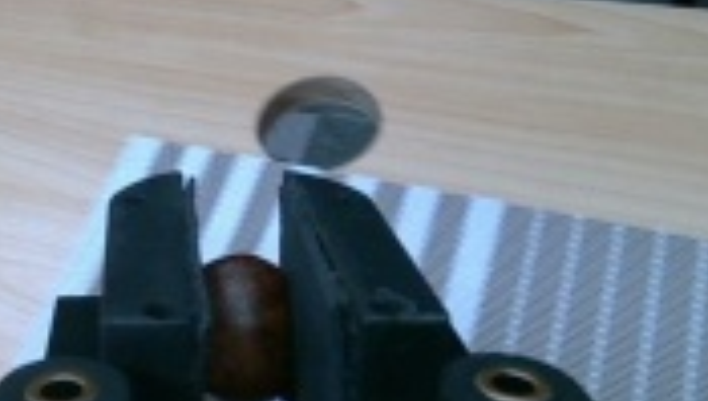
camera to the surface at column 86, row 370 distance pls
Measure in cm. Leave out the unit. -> 6.9
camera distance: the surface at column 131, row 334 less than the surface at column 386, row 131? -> Yes.
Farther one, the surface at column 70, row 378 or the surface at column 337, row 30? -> surface at column 337, row 30
